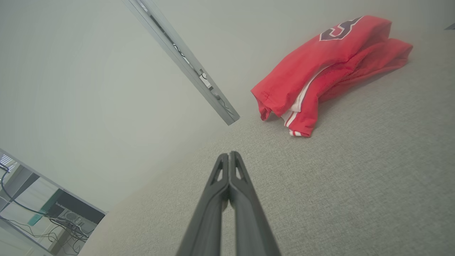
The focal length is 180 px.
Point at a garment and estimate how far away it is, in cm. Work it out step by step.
Position in the image: (349, 53)
Opposite edges: (275, 113), (390, 26)
Span in pixels = sqrt((390 - 275)^2 + (113 - 26)^2) = 144 px
Real span: about 19.4 cm
Depth = focal length * real span / span in pixels = 180 * 19.4 / 144 = 24.2 cm
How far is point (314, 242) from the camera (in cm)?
15.9
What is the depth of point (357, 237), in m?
0.142
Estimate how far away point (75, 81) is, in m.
0.520
